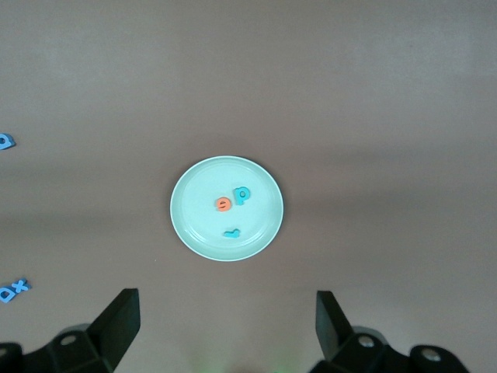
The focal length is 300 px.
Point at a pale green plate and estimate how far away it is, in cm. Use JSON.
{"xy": [203, 225], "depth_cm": 55.6}
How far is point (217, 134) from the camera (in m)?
0.514
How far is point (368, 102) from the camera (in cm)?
50.9
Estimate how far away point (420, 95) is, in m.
0.509
